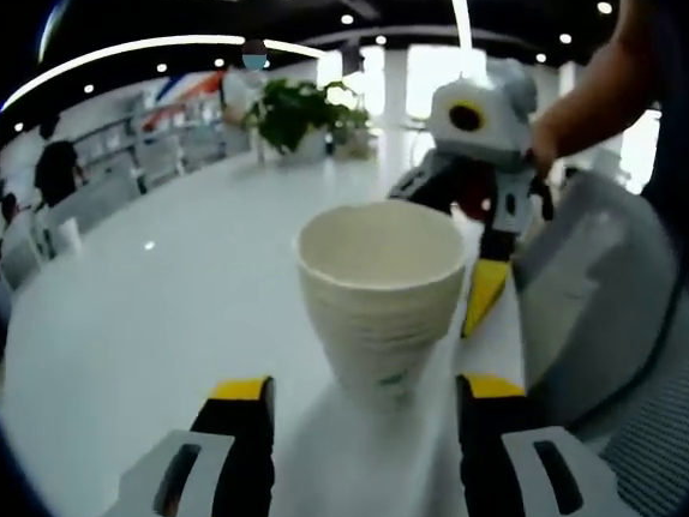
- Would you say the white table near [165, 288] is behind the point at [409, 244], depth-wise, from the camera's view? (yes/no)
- yes
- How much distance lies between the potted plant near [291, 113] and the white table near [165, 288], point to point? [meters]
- around 0.599 meters
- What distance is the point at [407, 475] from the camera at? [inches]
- around 4.1 inches
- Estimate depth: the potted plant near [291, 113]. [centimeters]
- around 64.8 centimeters
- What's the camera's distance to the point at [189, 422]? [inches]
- around 5.2 inches
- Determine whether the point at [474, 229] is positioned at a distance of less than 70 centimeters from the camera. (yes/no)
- yes
